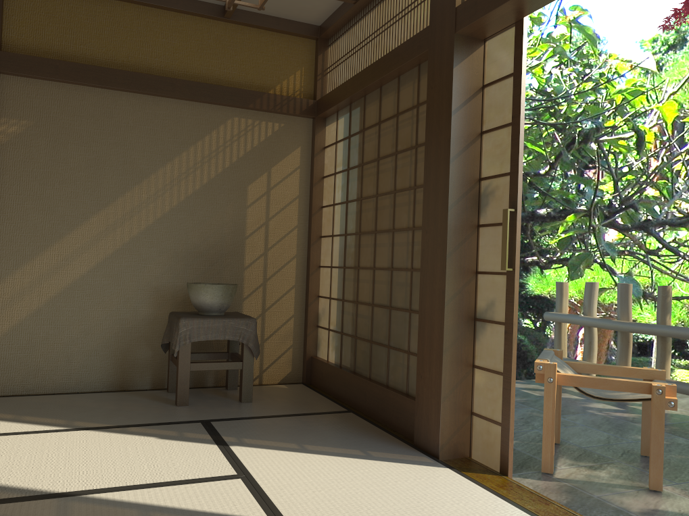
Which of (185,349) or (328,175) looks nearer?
(185,349)

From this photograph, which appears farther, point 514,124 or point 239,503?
point 514,124

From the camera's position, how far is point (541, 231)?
8.82 m

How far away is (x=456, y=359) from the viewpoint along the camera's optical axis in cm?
314

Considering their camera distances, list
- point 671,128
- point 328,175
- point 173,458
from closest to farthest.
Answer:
point 173,458
point 328,175
point 671,128

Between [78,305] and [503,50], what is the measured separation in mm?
3343

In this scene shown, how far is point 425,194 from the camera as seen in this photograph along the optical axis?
11.0 ft

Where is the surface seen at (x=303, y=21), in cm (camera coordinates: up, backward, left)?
(196, -495, 34)

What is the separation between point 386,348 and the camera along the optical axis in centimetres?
388

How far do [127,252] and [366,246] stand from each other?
1.80 metres

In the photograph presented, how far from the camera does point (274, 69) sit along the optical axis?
4943 mm

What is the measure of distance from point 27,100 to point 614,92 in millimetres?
7386

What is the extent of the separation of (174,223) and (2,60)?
158 centimetres

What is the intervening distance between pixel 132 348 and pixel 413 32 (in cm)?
300

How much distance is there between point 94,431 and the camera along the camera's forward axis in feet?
11.0

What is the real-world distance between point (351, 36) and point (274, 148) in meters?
1.07

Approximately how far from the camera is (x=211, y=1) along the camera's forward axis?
465 cm

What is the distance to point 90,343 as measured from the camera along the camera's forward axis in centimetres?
439

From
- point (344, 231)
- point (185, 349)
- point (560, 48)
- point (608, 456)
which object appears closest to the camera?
point (608, 456)

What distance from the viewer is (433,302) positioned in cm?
321

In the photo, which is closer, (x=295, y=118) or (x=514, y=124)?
(x=514, y=124)

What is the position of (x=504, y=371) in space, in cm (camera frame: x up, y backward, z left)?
(-56, -295, -79)

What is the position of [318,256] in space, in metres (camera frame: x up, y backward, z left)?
(0.01, -5.02, 0.22)
